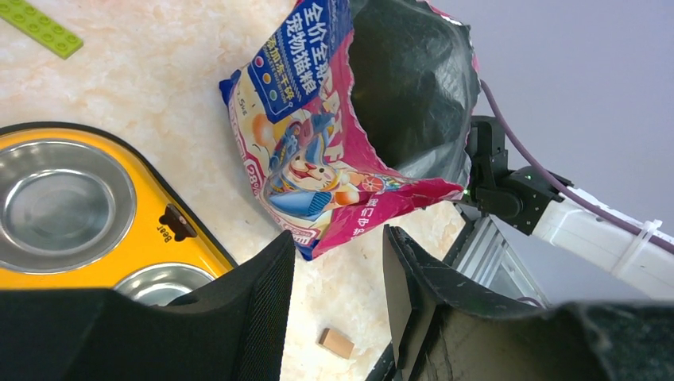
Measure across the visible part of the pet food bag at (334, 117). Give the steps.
Actual size ≈ 29.3 cm
Edge pixels: (241, 156), (475, 60)
Apparent size = √((475 - 241)² + (156 - 60)²) = 253 px
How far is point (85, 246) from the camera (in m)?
0.371
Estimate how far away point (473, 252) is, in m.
0.735
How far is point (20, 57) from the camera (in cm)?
39.6
